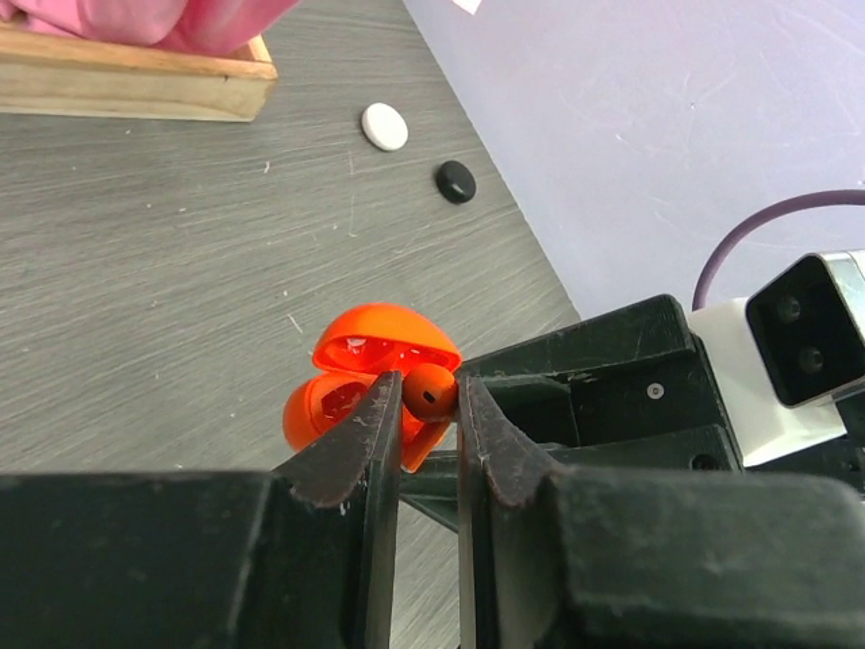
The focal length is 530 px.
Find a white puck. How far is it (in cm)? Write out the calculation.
Pixel: (385, 127)
Opposite edges: (366, 109), (402, 145)
Span in the image = sqrt((402 - 366)^2 + (145 - 109)^2) = 51 px
Real span ≈ 4.9 cm
Depth = focal length * real span / span in the image = 530 * 4.9 / 51 = 50.9 cm
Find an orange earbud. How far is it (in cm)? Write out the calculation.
Pixel: (427, 386)
Opposite edges: (430, 364), (430, 422)
Span in the image = 422 - 364 = 58 px
Real span ≈ 1.5 cm
Depth = focal length * real span / span in the image = 530 * 1.5 / 58 = 13.7 cm
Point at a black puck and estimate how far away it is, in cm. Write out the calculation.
Pixel: (454, 181)
Opposite edges: (443, 163), (468, 200)
Span in the image = sqrt((468 - 443)^2 + (200 - 163)^2) = 45 px
Real span ≈ 4.7 cm
Depth = focal length * real span / span in the image = 530 * 4.7 / 45 = 55.4 cm
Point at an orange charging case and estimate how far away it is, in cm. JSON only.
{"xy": [376, 338], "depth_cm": 14.4}
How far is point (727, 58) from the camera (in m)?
0.52
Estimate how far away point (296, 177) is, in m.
0.45
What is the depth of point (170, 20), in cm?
33.2
